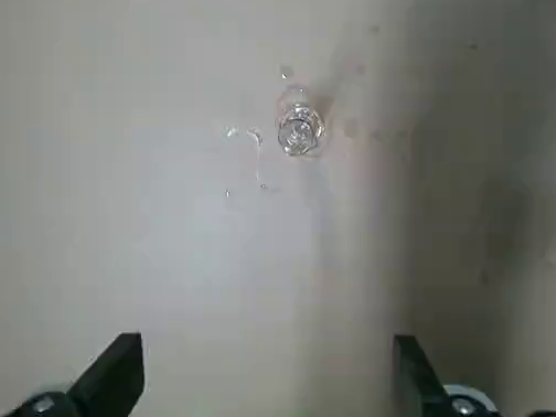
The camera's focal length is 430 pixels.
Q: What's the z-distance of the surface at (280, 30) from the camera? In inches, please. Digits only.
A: 21.7
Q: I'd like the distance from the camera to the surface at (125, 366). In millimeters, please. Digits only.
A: 130
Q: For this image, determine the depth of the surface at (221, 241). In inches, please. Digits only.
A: 24.5
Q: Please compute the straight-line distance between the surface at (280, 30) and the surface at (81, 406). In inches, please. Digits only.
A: 20.7
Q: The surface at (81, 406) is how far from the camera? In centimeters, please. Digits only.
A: 10.9
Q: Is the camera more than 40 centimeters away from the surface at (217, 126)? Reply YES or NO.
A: YES
